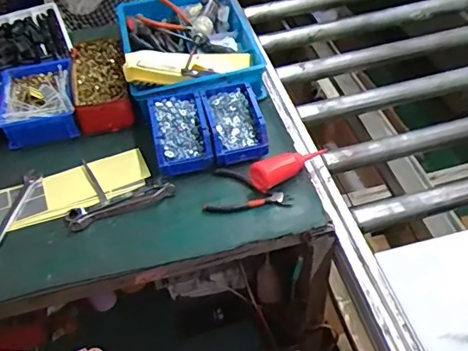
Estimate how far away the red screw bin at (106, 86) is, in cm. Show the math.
Edges: (92, 40), (107, 131)
True size across the line of sight ~ 20.4 cm
Size in pixels = sqrt((107 - 92)**2 + (131 - 40)**2) = 92 px
Focal length ~ 500 px
Distance from the camera = focal length * true size / size in pixels = 500 * 20.4 / 92 = 110.9 cm
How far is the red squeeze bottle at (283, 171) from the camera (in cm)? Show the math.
Edges: (256, 188), (326, 149)
True size across the line of sight ~ 14.6 cm
Size in pixels = sqrt((326 - 256)**2 + (188 - 149)**2) = 80 px
Distance from the camera = focal length * true size / size in pixels = 500 * 14.6 / 80 = 91.2 cm
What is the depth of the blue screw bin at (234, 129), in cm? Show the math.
Edges: (226, 85), (245, 162)
True size across the line of sight ~ 15.5 cm
Size in pixels = sqrt((245 - 226)**2 + (162 - 85)**2) = 79 px
Distance from the camera = focal length * true size / size in pixels = 500 * 15.5 / 79 = 98.1 cm
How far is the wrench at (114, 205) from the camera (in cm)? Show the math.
Edges: (66, 223), (175, 186)
True size across the line of sight ~ 20.5 cm
Size in pixels = sqrt((175 - 66)**2 + (223 - 186)**2) = 115 px
Distance from the camera = focal length * true size / size in pixels = 500 * 20.5 / 115 = 89.1 cm
